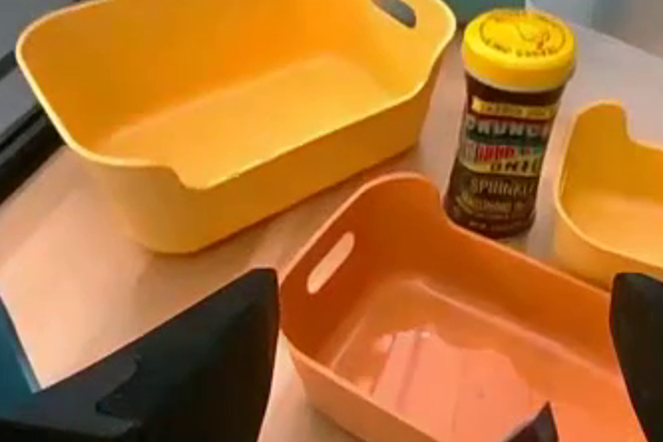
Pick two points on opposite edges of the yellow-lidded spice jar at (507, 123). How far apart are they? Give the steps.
Physical size ≈ 4.1 cm
Opposite edges: (461, 118), (553, 128)
Size in pixels = sqrt((553 - 461)^2 + (128 - 118)^2) = 93 px
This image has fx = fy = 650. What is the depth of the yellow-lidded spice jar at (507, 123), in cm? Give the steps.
Distance = focal length * physical size / size in pixels = 650 * 4.1 / 93 = 28.7 cm
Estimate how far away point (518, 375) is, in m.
0.277
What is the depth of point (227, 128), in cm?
40.0
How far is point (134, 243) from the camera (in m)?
0.335
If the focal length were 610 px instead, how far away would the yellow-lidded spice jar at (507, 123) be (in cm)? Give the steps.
Distance = focal length * physical size / size in pixels = 610 * 4.1 / 93 = 26.9 cm
